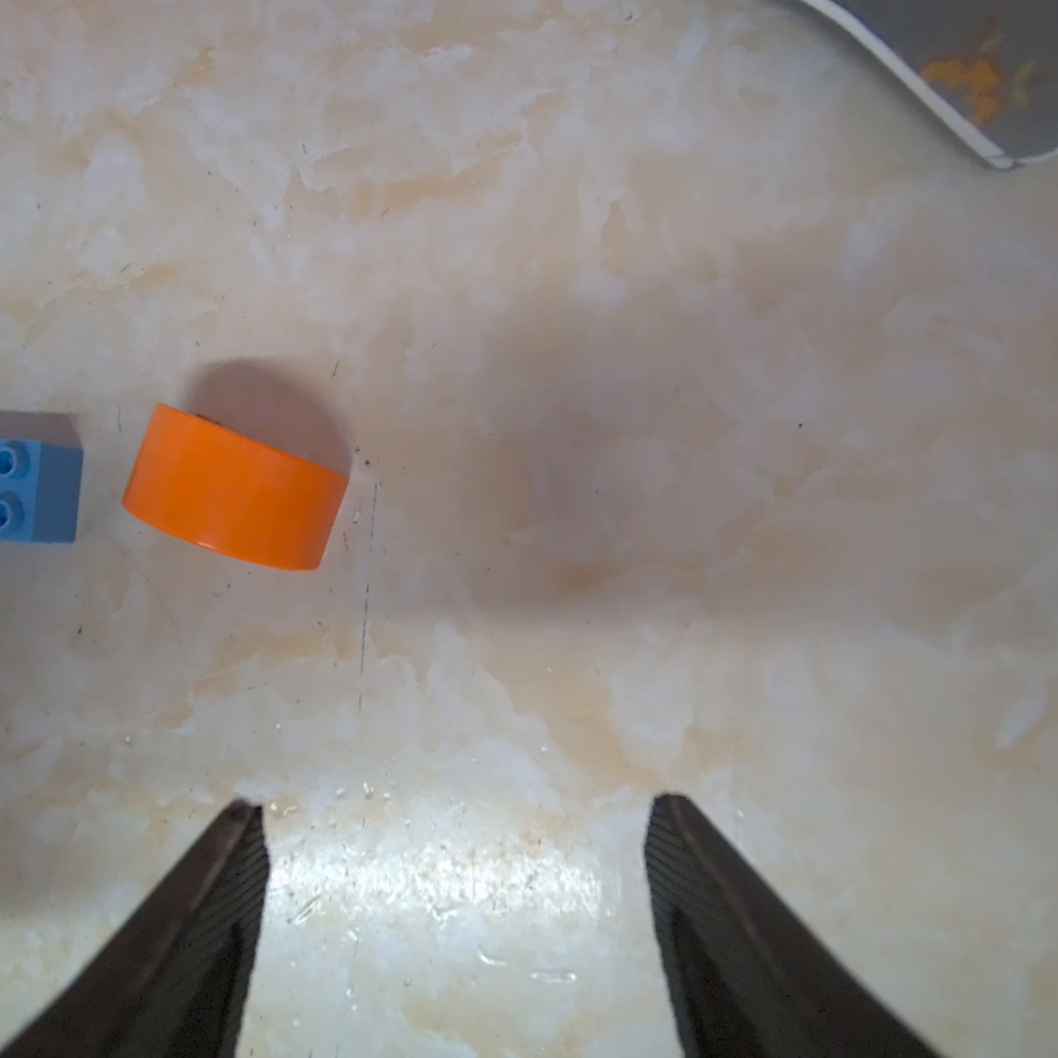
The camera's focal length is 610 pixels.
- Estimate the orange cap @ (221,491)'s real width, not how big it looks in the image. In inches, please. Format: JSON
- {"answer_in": 1.2}
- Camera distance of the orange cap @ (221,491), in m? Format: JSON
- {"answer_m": 0.176}
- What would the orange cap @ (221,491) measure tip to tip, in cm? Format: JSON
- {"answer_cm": 6.1}
